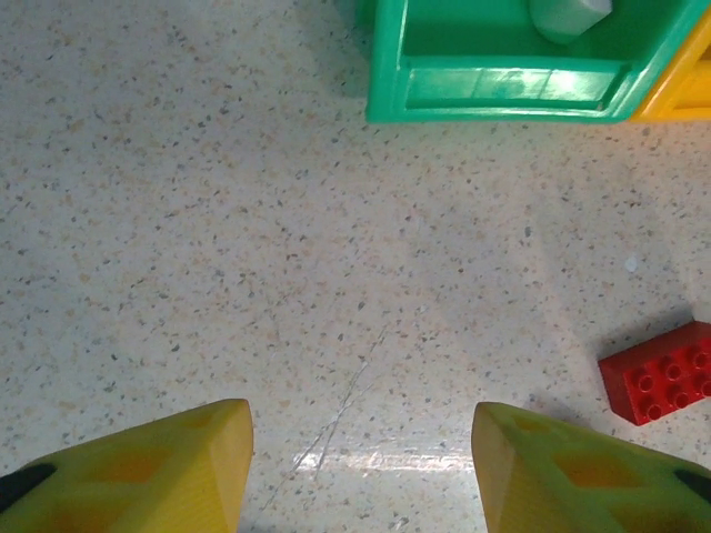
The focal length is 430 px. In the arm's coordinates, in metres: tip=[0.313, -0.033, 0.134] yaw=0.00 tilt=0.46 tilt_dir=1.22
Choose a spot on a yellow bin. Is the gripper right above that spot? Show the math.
Yellow bin: pixel (680, 97)
Spot straight below the gripper: (322, 324)
Offset right in the image ≈ 0.154 m
Offset up in the image ≈ 0.104 m
Image right, in the arm's axes = (cos(yaw), sin(yaw)) = (cos(0.00), sin(0.00)) = (1.000, 0.000)
Image up, in the arm's axes = (-sin(yaw), cos(yaw)) = (0.000, 1.000)
Move = offset right * image right + offset up * image up = 0.154 * (1.000, 0.000) + 0.104 * (0.000, 1.000) = (0.154, 0.104) m
New position = tip + move = (0.313, -0.033) + (0.154, 0.104) = (0.467, 0.071) m
Length of the move = sqrt(0.154^2 + 0.104^2) = 0.186 m
Lined up (within 0.02 m)? 0.186 >= 0.02, so no
